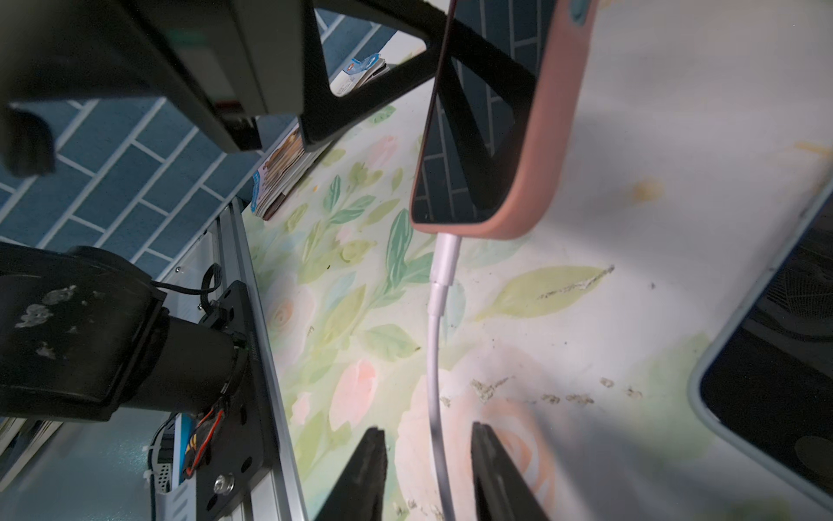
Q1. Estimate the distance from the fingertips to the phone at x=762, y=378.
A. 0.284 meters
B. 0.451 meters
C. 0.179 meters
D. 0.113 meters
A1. D

